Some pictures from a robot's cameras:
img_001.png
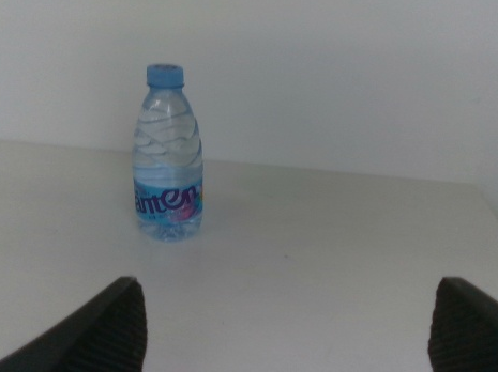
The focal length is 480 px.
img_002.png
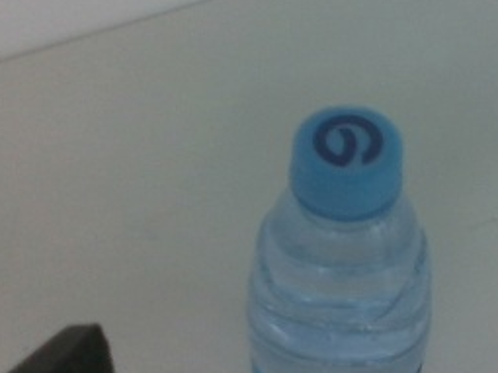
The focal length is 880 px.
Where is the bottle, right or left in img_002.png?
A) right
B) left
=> A
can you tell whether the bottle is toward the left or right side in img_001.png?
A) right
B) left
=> B
